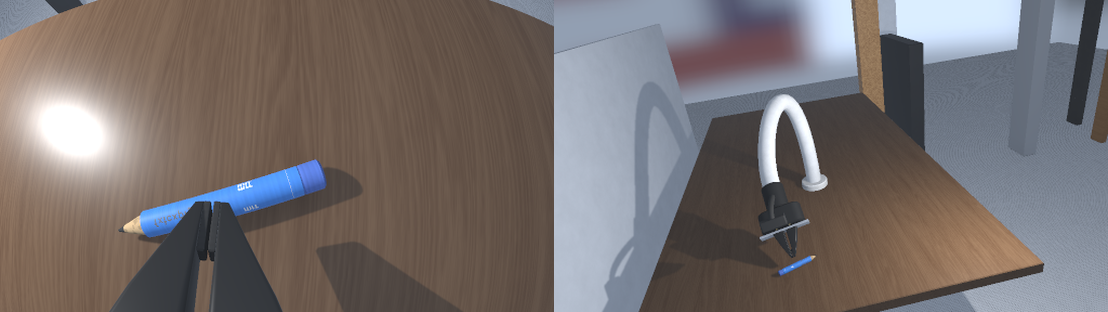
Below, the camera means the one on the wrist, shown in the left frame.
> Compute the lateral displacement of the marker at (237, 196) from the center of the fingertips.
Right 0.8 cm
> How far forward must the end effector still travel before its fingertips draw even with the marker at (237, 196)?
About 1.4 cm
